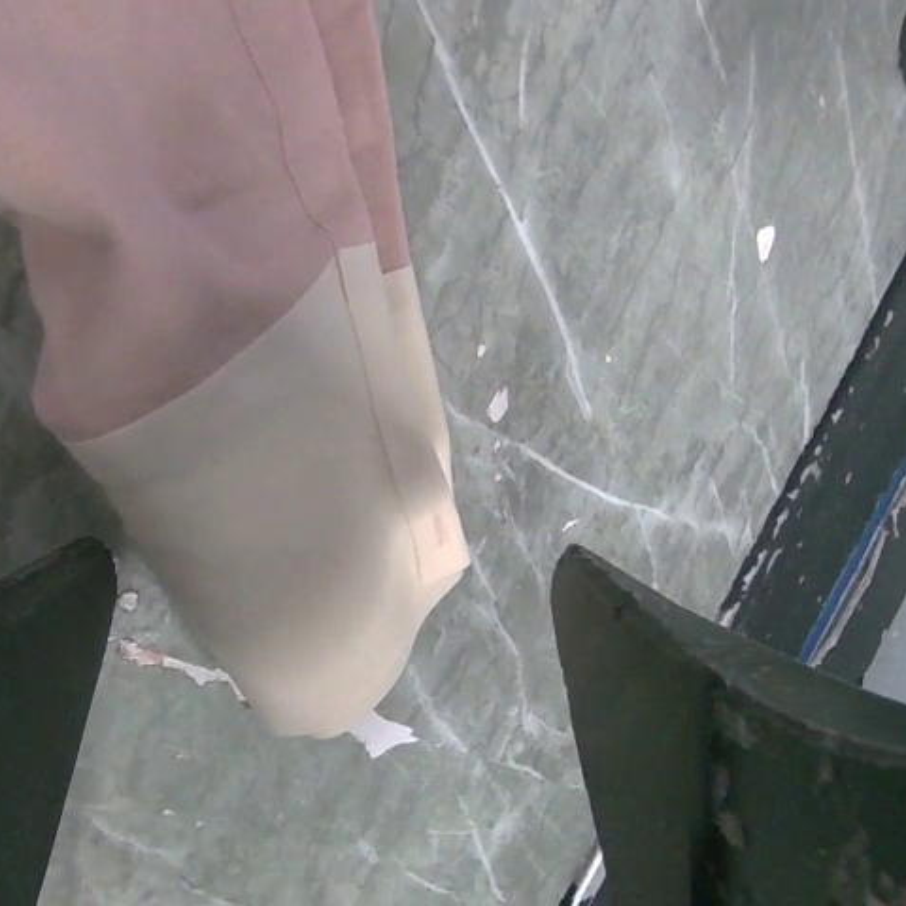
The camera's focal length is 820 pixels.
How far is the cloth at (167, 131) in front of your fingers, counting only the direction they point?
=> 3.3 cm
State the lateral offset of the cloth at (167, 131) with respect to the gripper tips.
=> Left: 2.3 cm
